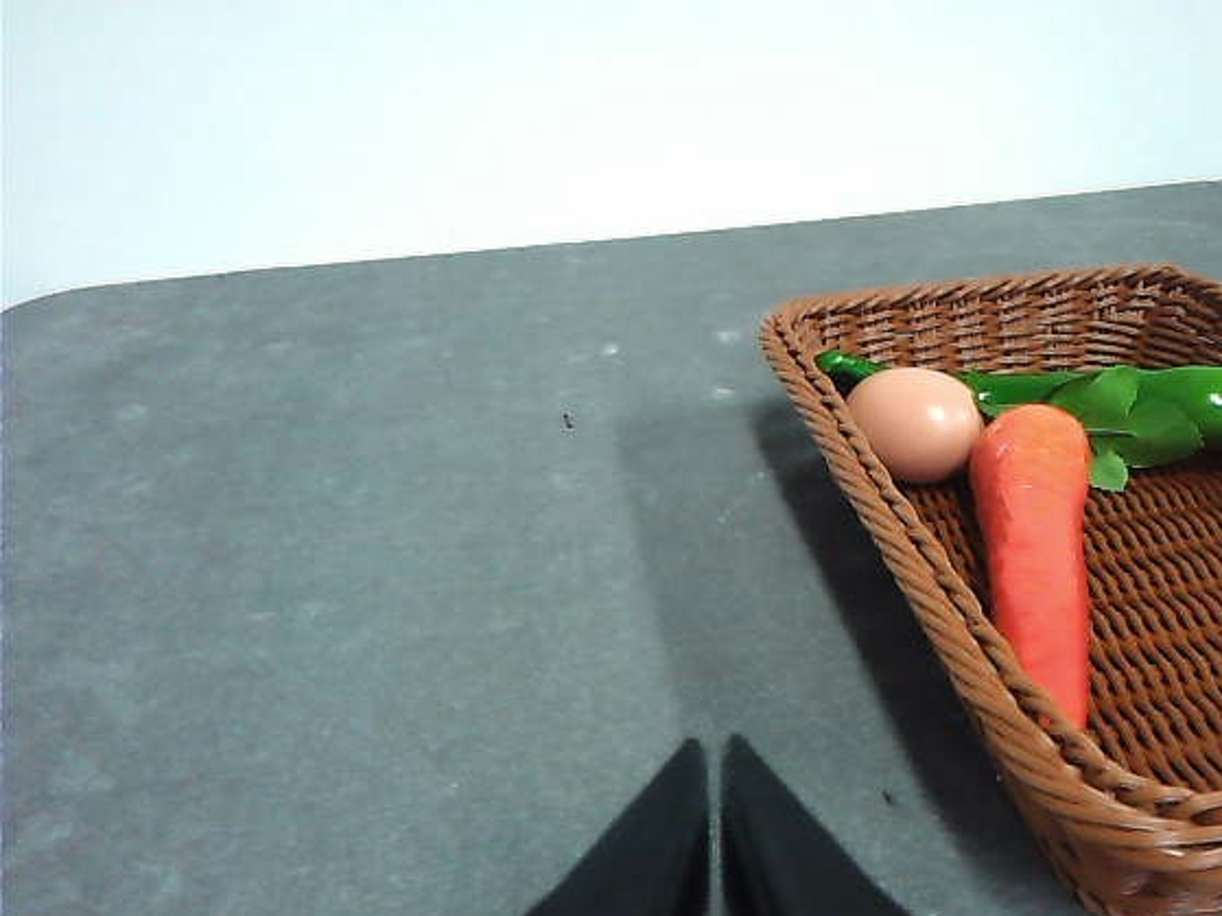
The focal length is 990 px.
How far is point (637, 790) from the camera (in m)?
0.289
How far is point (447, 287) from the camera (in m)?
0.676
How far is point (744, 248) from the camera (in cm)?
72.5
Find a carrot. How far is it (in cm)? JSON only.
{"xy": [1032, 458], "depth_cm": 33.3}
